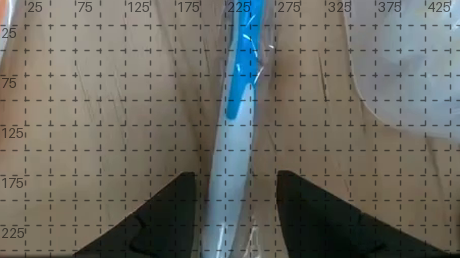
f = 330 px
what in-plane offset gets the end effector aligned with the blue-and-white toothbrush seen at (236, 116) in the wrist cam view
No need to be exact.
left: 0.00 metres, then up: 0.02 metres
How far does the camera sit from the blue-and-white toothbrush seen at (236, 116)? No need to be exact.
0.10 metres
